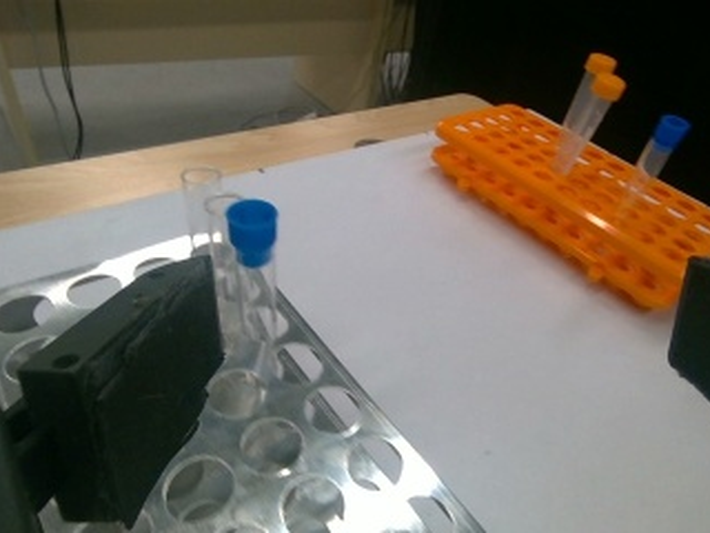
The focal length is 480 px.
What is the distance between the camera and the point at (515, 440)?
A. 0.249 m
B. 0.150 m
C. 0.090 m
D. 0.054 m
A. 0.249 m
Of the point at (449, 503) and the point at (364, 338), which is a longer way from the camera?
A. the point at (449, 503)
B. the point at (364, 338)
B. the point at (364, 338)
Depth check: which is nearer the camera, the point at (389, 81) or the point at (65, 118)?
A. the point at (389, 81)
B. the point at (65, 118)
B. the point at (65, 118)
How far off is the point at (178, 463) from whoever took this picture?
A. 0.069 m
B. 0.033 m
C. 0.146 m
C. 0.146 m
